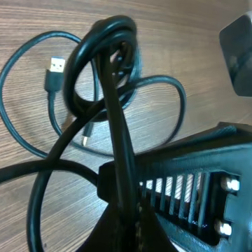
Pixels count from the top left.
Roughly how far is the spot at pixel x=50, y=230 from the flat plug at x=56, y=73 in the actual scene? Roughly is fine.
18 cm

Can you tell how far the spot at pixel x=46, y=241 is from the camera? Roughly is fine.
26 cm

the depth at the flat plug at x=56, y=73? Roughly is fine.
27 cm

